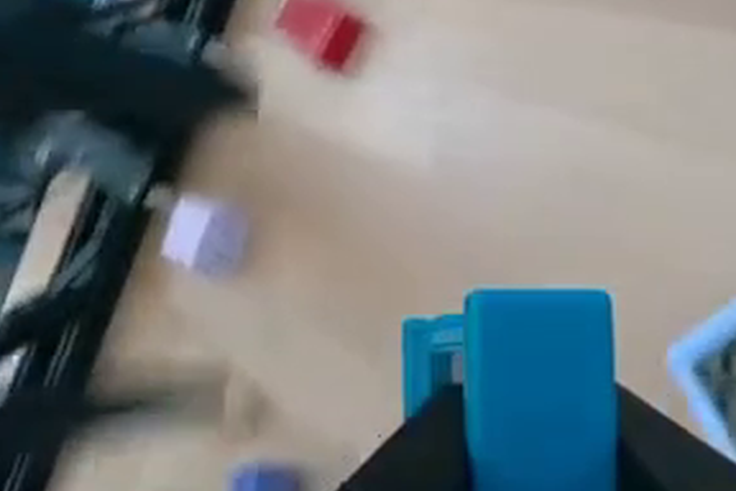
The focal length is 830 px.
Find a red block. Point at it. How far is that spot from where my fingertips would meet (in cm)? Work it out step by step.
Where the fingertips would meet: at (539, 421), depth ≈ 10.9 cm
Red block: at (318, 19), depth ≈ 47.9 cm
Ahead = object depth - fingertip depth = 47.9 - 10.9 = 37.0 cm
Right of the fingertips ≈ -9.1 cm
Down from the fingertips ≈ -16.8 cm
Total distance = sqrt(ahead^2 + right^2 + down^2) = sqrt(37.0^2 + (-9.1)^2 + (-16.8)^2) = 41.6 cm
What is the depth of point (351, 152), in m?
0.457
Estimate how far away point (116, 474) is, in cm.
54.6
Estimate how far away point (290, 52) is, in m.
0.518
